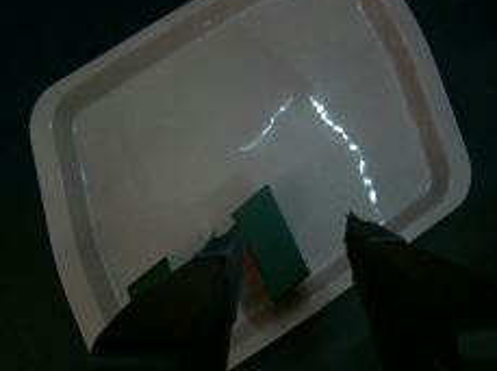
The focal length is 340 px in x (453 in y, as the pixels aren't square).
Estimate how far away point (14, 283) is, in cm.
17.9
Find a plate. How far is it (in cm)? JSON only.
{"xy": [153, 105], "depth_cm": 19.6}
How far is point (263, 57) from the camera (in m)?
0.203
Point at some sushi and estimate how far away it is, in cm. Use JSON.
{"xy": [270, 246], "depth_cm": 15.1}
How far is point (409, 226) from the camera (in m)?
0.182
